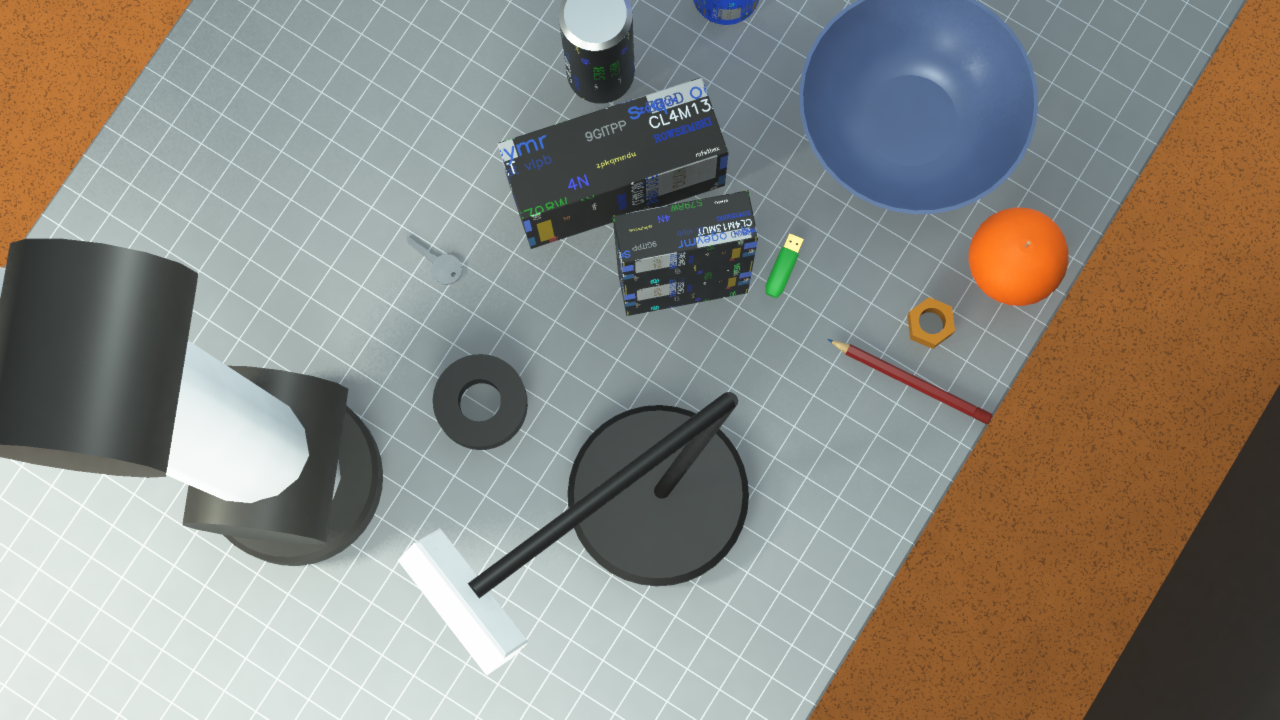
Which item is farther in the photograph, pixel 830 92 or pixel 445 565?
pixel 830 92

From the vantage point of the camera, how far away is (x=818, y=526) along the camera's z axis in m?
1.556

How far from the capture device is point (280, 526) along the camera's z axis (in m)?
1.394

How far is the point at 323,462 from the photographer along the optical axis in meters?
1.421

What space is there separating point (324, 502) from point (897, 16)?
1.879 feet

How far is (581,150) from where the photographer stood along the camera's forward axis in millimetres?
1514

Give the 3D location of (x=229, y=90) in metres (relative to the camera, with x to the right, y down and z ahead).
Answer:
(-0.320, -0.210, 1.623)

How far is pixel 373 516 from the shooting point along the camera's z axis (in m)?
1.557

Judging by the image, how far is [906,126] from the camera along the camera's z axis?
1608 mm

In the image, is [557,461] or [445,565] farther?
[557,461]

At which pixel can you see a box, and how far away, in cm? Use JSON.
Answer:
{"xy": [685, 252], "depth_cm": 141.7}

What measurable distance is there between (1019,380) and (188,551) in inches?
48.69

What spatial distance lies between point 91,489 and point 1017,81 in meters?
0.762

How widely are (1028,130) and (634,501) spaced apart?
40.2 centimetres

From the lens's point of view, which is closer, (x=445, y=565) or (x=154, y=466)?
(x=154, y=466)

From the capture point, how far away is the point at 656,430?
1.552 meters

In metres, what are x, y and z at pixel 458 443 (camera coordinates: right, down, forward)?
(-0.136, 0.063, 1.564)

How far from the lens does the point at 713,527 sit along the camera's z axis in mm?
1539
